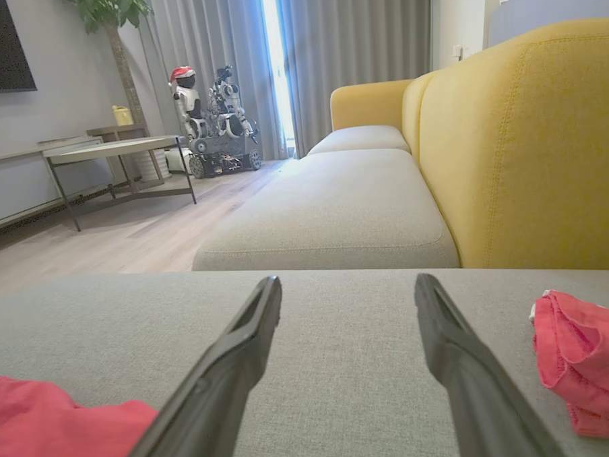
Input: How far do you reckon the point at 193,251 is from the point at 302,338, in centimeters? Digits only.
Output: 145.1
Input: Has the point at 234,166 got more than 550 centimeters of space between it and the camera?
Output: no
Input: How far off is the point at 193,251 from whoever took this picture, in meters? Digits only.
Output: 1.672
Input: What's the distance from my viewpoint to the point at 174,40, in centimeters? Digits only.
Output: 371.4
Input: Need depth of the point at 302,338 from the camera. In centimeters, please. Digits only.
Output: 32.2
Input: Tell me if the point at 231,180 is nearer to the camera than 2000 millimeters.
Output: no
